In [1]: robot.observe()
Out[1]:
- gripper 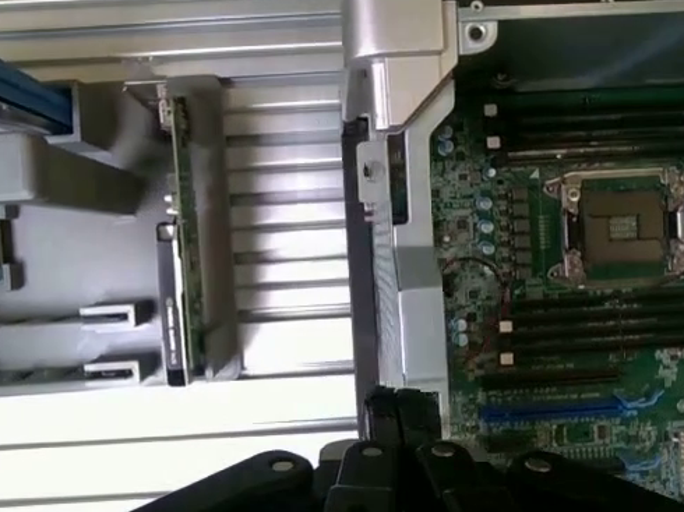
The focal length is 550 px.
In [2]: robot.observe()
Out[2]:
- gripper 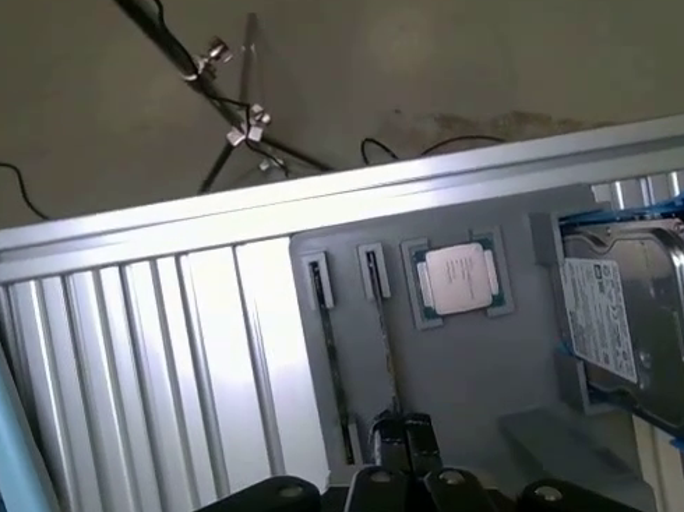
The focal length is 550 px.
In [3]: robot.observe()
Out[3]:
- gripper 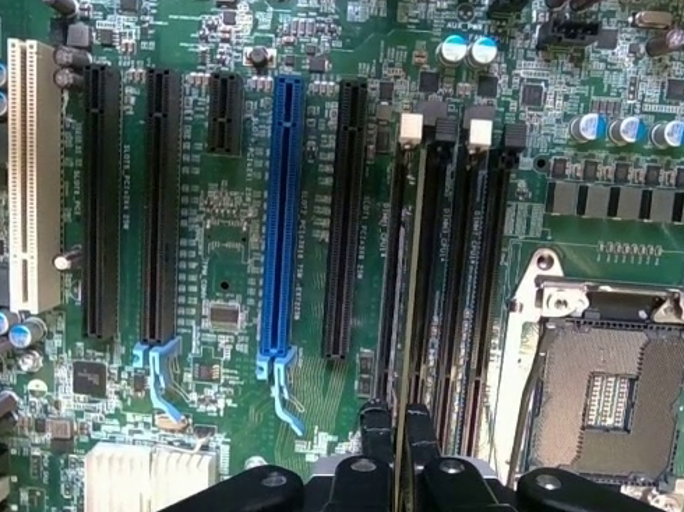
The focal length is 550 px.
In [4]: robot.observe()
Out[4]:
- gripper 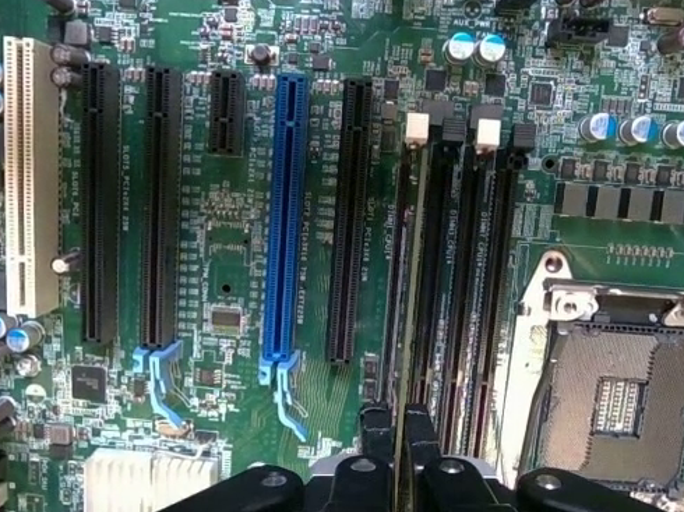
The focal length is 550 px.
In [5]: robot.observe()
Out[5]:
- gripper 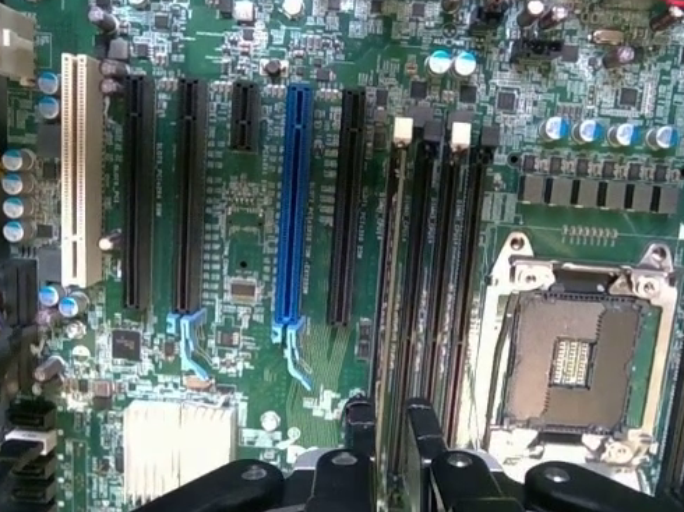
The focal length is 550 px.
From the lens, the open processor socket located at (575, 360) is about 0.22m away.
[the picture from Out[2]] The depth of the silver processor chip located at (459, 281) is 0.35m.
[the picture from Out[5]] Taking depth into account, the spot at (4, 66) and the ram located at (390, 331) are 0.17m apart.
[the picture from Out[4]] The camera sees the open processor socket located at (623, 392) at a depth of 0.18m.
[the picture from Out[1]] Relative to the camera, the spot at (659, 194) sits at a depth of 0.35m.
